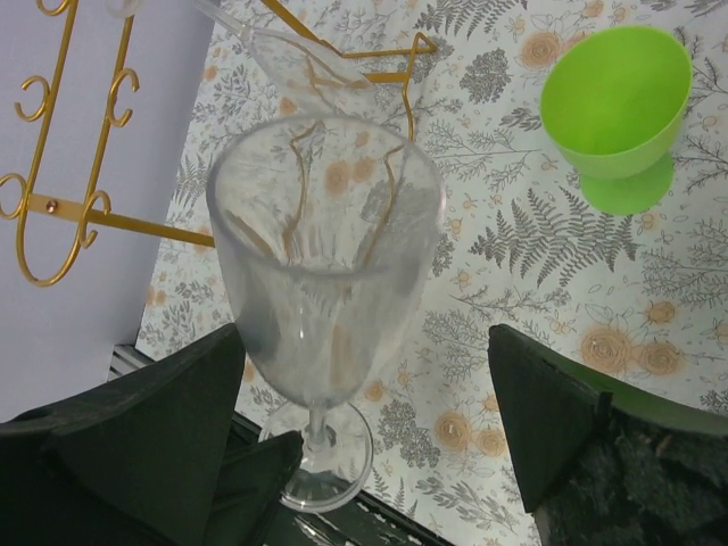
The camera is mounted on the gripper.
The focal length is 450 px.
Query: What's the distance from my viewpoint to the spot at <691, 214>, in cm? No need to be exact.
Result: 38 cm
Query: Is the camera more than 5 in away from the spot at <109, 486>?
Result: no
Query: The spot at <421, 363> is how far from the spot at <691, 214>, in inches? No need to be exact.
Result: 11 in
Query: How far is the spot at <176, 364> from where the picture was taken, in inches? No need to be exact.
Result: 4 in
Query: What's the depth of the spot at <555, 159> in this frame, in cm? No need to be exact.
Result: 44 cm
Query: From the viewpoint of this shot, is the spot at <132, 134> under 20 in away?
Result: no
